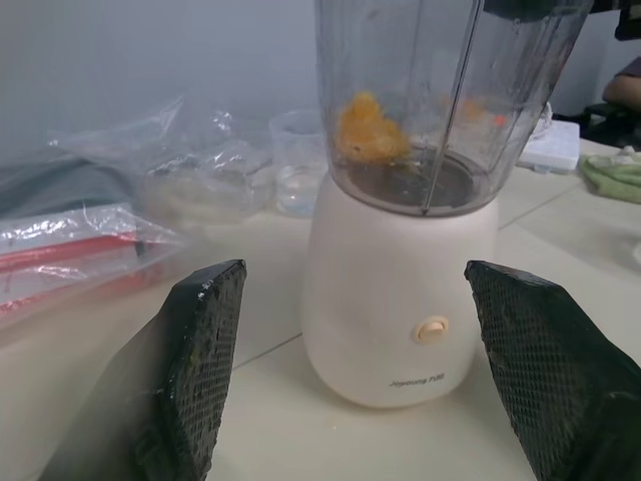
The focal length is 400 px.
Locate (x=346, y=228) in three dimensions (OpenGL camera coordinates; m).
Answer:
(0.016, 0.008, -0.232)

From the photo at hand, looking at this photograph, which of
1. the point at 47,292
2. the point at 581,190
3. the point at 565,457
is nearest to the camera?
the point at 565,457

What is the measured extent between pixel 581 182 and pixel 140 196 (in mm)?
613

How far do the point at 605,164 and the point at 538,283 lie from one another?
63.7cm

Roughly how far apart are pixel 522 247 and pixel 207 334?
44.8cm

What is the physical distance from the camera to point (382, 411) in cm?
27.7

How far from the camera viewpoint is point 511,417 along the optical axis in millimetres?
81

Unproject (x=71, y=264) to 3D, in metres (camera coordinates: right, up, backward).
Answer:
(-0.222, -0.020, -0.356)

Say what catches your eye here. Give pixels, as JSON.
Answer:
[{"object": "small clear cup", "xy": [297, 160]}]

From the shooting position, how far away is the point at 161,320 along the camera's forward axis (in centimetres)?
6.8

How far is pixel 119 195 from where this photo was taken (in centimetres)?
43.2

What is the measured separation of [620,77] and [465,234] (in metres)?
1.157

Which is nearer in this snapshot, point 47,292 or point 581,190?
point 47,292

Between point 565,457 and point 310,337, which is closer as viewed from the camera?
point 565,457

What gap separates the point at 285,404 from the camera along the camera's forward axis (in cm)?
28.4

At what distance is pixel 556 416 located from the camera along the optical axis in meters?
0.066

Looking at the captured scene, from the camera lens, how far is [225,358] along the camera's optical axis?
0.085 meters

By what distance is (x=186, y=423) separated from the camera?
6.1 centimetres
